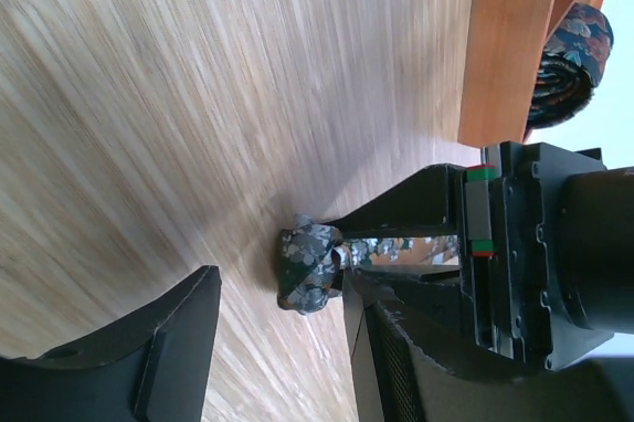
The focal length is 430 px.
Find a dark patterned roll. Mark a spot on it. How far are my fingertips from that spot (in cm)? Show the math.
Where the fingertips would meet: at (278, 273), depth ≈ 14.9 cm
Dark patterned roll: at (576, 53), depth ≈ 28.5 cm
Forward = object depth − fingertip depth = 28.5 − 14.9 = 13.6 cm
Right of the fingertips ≈ 19.6 cm
Down from the fingertips ≈ -13.0 cm
Straight-line distance = √(forward² + right² + down²) = √(13.6² + 19.6² + (-13.0)²) = 27.2 cm
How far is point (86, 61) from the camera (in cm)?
10.3
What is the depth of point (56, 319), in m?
0.119
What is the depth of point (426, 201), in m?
0.155
